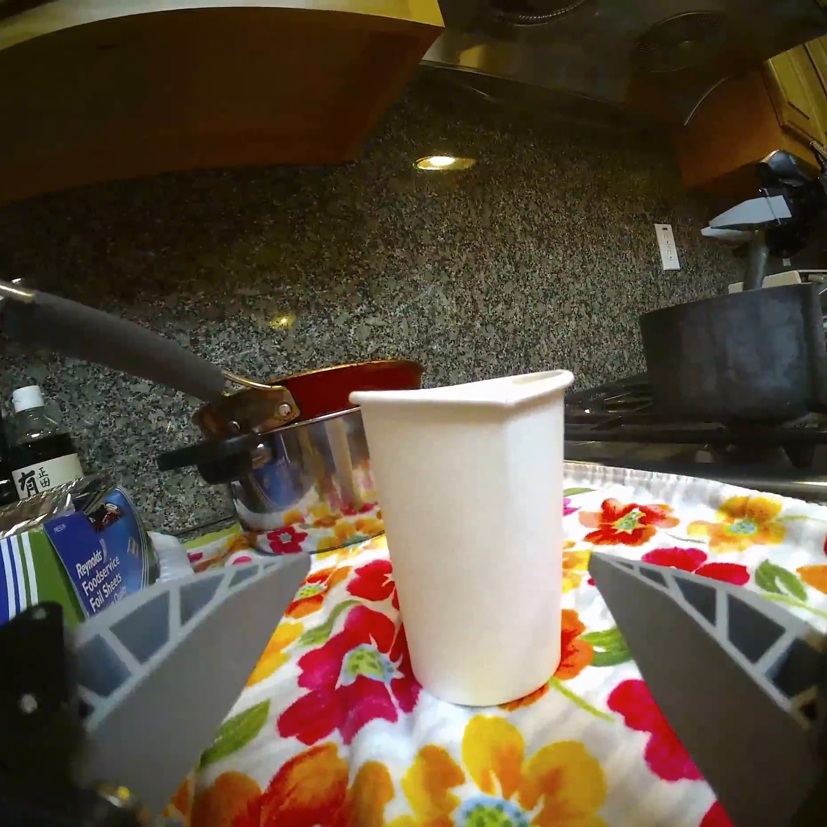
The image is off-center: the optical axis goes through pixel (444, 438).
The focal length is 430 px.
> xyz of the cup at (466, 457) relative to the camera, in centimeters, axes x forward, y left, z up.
(11.6, -0.5, -0.4)
